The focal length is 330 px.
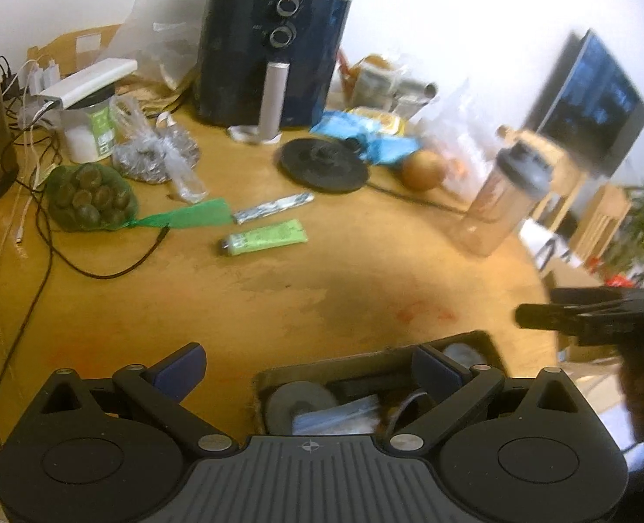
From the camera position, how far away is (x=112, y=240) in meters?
0.282

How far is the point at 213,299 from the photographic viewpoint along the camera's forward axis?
0.285 meters

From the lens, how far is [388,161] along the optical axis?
0.518m

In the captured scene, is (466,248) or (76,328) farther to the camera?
(466,248)

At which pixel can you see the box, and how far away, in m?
[265, 384], 0.217 m

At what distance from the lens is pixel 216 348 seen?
0.845ft

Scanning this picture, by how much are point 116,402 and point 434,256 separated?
1.279 ft

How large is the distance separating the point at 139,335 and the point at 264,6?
0.443 metres

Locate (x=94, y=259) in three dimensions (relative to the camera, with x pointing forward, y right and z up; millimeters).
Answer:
(263, -225, 5)

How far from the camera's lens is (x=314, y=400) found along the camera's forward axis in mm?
220

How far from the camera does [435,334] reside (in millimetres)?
329

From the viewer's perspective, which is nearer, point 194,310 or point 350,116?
point 194,310

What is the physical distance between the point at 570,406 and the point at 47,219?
17.55 inches

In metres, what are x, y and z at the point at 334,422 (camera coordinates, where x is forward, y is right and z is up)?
(0.210, 0.009, -0.114)

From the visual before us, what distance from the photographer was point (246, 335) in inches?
10.76

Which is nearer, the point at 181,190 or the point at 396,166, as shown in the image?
the point at 181,190

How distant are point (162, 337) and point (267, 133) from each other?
13.65 inches

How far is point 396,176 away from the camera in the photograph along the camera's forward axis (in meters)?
0.511
